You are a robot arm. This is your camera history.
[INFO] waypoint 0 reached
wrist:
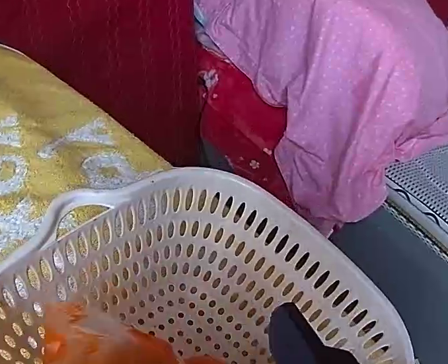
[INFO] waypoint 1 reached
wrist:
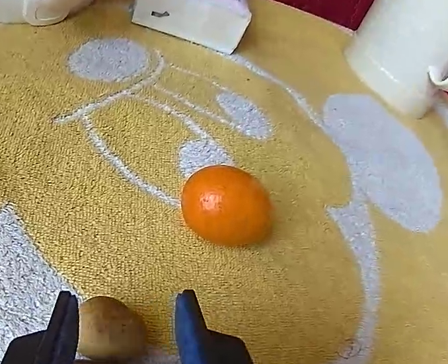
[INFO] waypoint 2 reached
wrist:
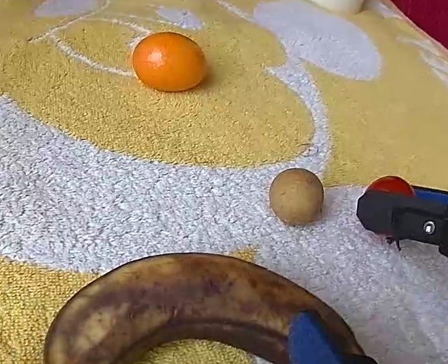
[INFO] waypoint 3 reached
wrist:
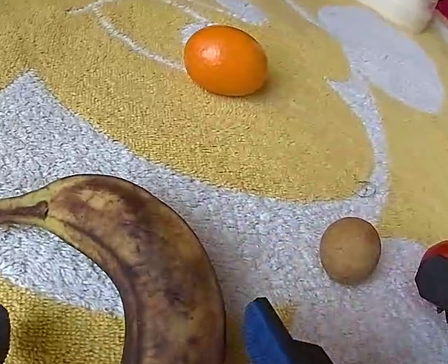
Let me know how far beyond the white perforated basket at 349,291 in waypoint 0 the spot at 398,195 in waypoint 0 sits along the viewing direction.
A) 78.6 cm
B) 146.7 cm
A

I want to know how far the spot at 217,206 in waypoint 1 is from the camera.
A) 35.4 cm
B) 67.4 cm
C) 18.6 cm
C

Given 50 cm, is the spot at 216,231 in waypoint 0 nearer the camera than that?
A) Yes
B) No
A

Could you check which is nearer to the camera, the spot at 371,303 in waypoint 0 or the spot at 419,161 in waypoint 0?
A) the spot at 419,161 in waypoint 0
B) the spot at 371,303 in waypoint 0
B

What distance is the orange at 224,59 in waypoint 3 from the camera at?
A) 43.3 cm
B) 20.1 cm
B

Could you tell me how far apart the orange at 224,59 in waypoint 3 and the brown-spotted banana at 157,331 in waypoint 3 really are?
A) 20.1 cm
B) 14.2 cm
B

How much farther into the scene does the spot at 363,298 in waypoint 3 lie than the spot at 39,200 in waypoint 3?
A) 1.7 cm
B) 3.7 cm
B

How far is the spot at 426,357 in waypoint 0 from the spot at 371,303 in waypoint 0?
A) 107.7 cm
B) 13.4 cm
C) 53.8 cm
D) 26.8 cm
A

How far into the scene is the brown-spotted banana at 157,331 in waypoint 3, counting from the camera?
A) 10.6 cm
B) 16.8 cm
A

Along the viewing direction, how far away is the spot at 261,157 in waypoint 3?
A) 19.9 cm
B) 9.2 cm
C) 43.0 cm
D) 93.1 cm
A

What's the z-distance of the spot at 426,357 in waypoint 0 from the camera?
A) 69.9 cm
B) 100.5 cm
B

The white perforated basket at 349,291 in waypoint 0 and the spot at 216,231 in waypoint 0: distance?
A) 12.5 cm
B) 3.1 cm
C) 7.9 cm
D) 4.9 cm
C

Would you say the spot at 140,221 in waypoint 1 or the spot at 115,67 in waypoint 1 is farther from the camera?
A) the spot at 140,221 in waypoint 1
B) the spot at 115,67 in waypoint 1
B

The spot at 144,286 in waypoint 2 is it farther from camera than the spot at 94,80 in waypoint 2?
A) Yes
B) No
B

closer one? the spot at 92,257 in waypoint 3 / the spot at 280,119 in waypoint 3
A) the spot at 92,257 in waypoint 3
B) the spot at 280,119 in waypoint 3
A

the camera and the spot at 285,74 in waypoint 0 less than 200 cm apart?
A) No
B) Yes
B

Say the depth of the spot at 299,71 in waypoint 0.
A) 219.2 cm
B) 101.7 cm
B

